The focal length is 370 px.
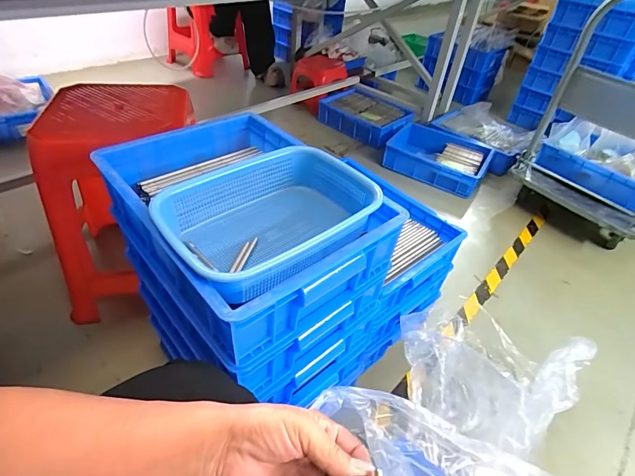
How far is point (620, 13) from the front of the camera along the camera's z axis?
1.65 metres

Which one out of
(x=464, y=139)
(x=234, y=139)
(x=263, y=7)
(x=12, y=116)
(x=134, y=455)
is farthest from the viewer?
(x=263, y=7)

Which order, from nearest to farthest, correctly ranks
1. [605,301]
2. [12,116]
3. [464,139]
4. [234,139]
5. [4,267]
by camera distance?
[234,139], [4,267], [605,301], [12,116], [464,139]

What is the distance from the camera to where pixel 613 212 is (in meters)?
1.23

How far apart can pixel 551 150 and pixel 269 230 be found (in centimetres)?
127.4

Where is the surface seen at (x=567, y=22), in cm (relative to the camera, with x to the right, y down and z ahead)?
(120.6, -103.9, 179.4)

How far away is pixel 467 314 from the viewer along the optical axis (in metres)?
1.03

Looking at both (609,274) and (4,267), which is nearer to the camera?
(4,267)

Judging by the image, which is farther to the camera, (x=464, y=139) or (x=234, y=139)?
(x=464, y=139)

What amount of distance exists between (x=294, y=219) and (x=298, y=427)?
0.34m

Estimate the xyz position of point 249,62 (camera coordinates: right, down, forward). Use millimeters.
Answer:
(-408, -1051, 2221)

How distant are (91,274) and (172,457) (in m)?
0.68

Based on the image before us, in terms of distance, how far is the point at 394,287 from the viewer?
0.72 m

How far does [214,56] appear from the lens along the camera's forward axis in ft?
7.09

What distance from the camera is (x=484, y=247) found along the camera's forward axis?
4.204ft

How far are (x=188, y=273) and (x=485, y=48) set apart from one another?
2.32 m

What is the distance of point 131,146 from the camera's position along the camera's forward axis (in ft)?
1.97

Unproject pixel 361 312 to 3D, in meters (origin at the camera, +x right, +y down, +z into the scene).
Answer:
(0.076, 0.129, 0.639)

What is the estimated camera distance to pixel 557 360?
640mm

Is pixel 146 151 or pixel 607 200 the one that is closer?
pixel 146 151

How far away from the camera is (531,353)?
980 mm

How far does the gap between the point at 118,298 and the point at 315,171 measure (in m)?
0.64

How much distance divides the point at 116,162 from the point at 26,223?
3.018 ft
